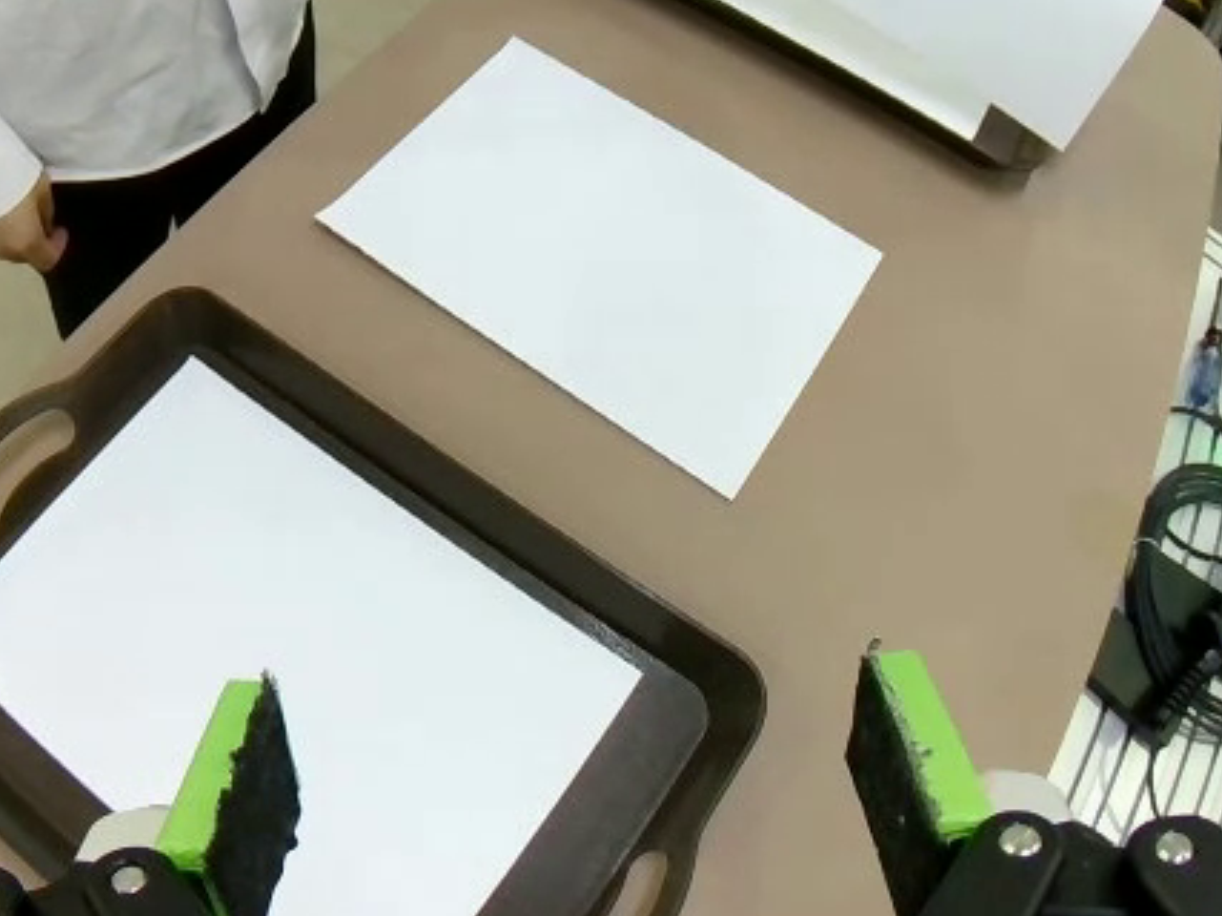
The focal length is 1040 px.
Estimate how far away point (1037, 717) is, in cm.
50.8
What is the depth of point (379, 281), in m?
0.602
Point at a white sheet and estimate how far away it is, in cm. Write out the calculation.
Position in the image: (593, 239)
Opposite edges: (425, 123), (806, 377)
Size in pixels = √((806 − 425)² + (377 − 123)²) = 458 px
Actual size ≈ 29.1 cm
Distance from the camera = focal length × actual size ÷ size in pixels = 1040 × 29.1 ÷ 458 = 66.1 cm
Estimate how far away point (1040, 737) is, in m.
0.502
